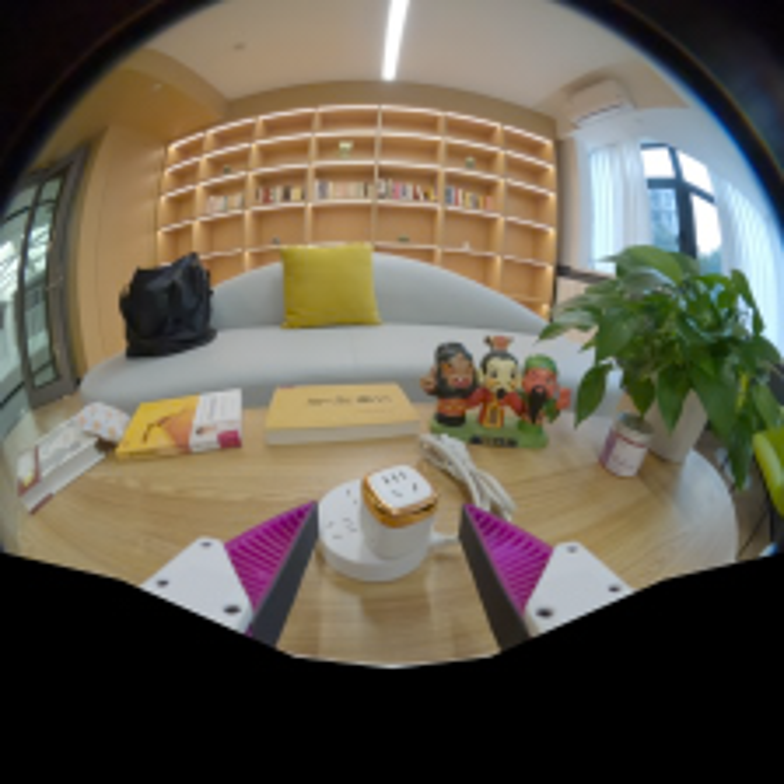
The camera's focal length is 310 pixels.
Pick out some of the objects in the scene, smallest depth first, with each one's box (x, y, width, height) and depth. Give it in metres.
- white round power strip: [318, 480, 109, 101], 0.231 m
- white jar: [598, 413, 56, 63], 0.301 m
- white cable: [420, 434, 94, 88], 0.322 m
- yellow book: [116, 388, 126, 70], 0.370 m
- colorful figurine: [511, 354, 59, 94], 0.375 m
- colorful figurine: [469, 336, 53, 94], 0.377 m
- colorful figurine: [420, 343, 60, 84], 0.384 m
- yellow book: [266, 385, 154, 59], 0.401 m
- black bag: [119, 252, 98, 105], 0.763 m
- yellow pillow: [280, 245, 102, 84], 1.152 m
- light gray sofa: [80, 252, 512, 161], 1.311 m
- wooden bookshelf: [158, 105, 398, 210], 2.351 m

